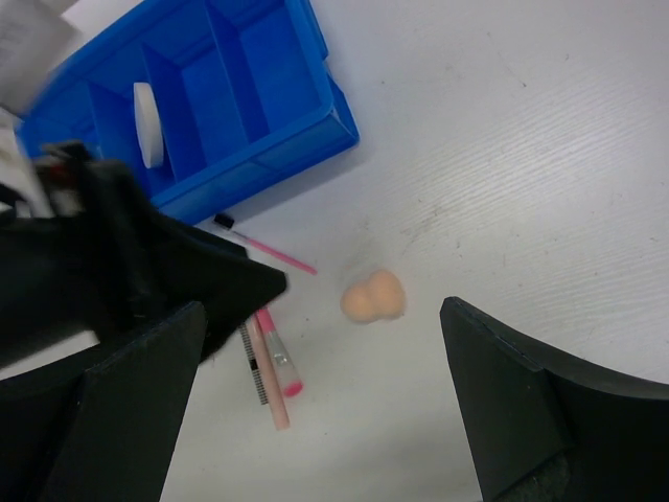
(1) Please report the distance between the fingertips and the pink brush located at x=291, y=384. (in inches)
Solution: 10.8 inches
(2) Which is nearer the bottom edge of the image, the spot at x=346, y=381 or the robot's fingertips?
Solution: the spot at x=346, y=381
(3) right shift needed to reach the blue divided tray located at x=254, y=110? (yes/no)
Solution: no
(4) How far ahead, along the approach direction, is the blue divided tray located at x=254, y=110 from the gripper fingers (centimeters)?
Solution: 29.0 centimeters
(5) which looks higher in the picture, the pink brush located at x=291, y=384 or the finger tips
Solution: the finger tips
